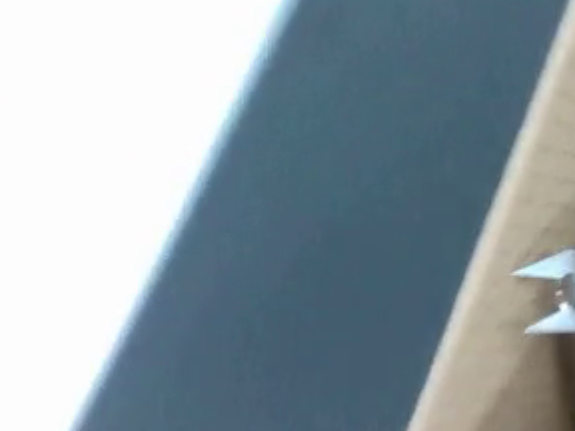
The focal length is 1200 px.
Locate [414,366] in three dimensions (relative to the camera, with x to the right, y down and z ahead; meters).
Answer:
(0.047, 0.056, 0.449)

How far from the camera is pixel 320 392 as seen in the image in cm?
47.3

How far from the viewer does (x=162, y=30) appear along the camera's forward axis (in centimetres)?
49.7

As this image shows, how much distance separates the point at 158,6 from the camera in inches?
19.30

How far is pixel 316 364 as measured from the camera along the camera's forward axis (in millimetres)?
474

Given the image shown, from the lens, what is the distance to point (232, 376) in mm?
498

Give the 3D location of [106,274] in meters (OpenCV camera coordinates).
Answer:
(-0.081, 0.026, 0.543)

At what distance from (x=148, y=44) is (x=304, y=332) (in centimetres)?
13.5

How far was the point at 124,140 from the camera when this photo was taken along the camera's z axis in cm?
51.6

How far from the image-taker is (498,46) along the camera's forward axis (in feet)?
1.41

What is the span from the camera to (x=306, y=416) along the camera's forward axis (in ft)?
1.56

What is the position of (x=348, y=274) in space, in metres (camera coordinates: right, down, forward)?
(0.024, 0.023, 0.466)

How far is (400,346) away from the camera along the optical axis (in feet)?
1.49
